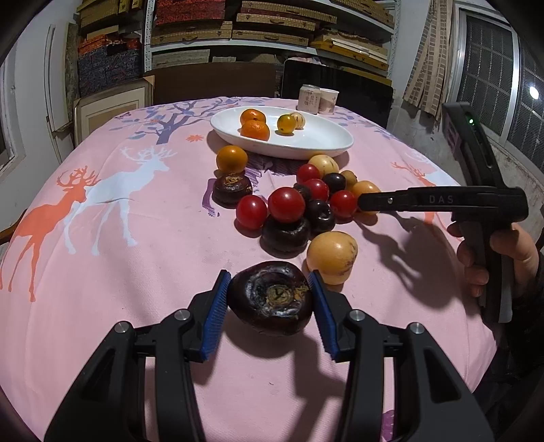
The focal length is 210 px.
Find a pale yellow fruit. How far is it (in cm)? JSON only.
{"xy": [331, 254], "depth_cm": 13.7}
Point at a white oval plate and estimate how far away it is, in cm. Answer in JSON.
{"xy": [322, 135], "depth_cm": 39.7}
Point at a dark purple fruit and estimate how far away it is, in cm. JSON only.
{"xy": [269, 295], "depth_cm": 10.4}
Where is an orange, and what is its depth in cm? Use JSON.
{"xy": [255, 129], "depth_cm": 28.5}
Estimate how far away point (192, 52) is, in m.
0.97
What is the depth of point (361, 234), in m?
0.20
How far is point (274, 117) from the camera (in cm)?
43.2
